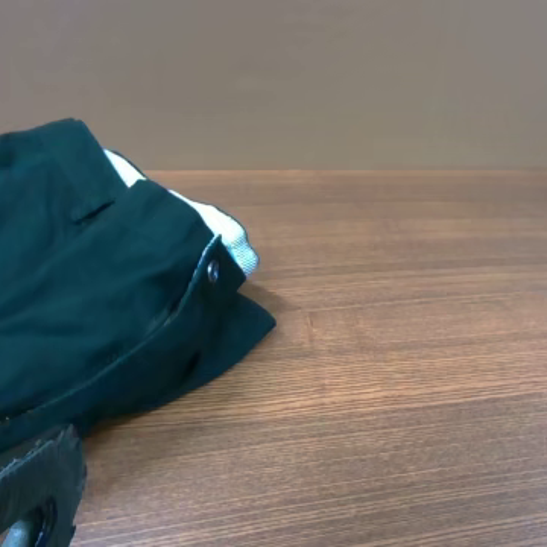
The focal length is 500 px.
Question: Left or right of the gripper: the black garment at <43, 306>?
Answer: left

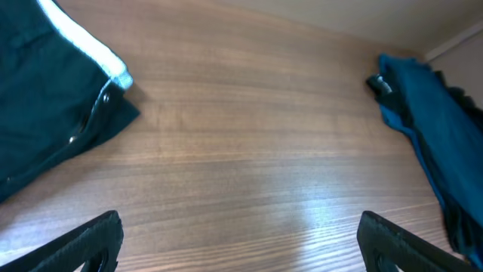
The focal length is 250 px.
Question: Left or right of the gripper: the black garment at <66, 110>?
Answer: left

